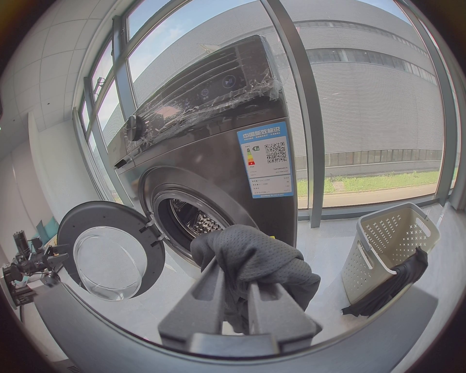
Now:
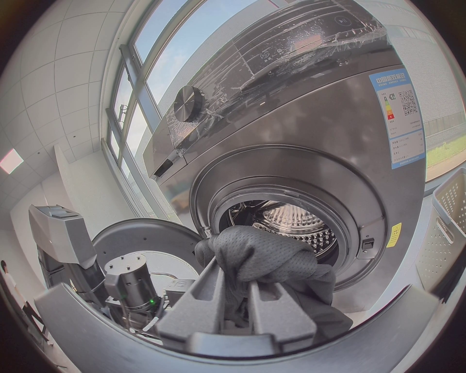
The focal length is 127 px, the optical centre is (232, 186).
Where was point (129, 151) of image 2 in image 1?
[98, 125]
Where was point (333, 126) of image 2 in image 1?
[215, 164]
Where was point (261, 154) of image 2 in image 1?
[178, 171]
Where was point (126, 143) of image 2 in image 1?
[97, 117]
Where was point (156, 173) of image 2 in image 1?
[115, 165]
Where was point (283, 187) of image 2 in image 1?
[192, 194]
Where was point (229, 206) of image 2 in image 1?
[162, 199]
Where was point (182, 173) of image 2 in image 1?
[133, 170]
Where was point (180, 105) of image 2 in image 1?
[131, 125]
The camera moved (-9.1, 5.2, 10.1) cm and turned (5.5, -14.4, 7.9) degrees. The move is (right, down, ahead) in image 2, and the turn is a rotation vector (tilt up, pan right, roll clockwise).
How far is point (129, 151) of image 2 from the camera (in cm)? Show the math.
Match in image 1: (98, 125)
Lens distortion: too large to triangulate
Estimated depth ≈ 206.3 cm
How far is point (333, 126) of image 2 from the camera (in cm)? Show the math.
Match in image 1: (215, 164)
Lens distortion: too large to triangulate
Estimated depth ≈ 11.0 cm
